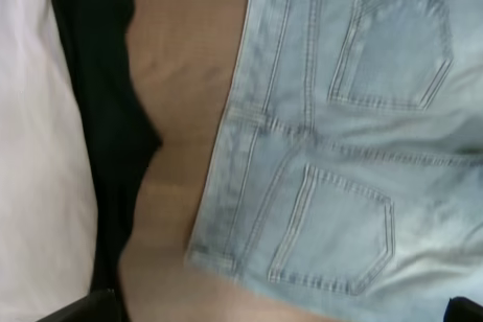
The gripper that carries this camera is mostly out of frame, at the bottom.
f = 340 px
The black garment seen at column 92, row 20 — depth? 30.6 centimeters.
How far in the gripper's pointing direction does the denim lie beyond the fingertips? Estimated 26.6 centimeters.
gripper has to go right for the denim? Return a boolean. true
Estimate the sideways and vertical offset of the black garment seen at column 92, row 20 from the gripper's line of sight. You'd go 17.4 centimeters left and 7.5 centimeters up.
